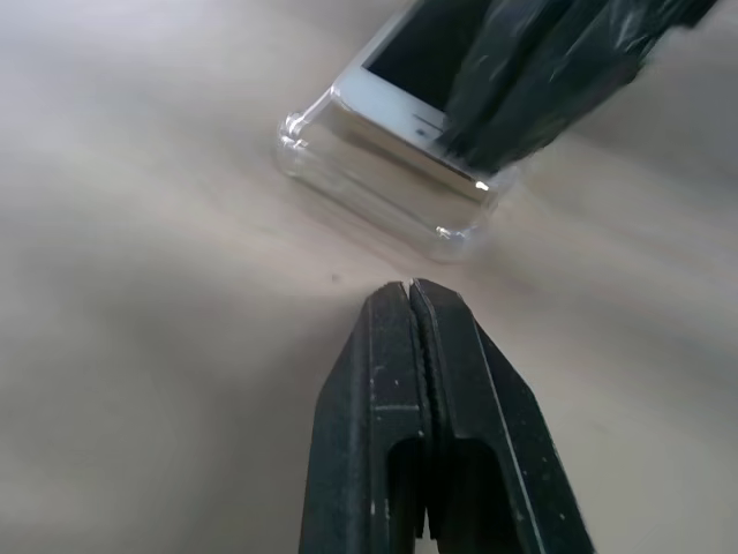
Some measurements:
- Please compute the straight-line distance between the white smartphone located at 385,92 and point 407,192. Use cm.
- 3 cm
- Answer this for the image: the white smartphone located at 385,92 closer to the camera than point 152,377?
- No
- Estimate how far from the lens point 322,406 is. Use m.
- 0.06 m
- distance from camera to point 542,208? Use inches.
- 5 in
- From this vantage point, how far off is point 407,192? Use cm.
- 12 cm
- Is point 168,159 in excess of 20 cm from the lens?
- No
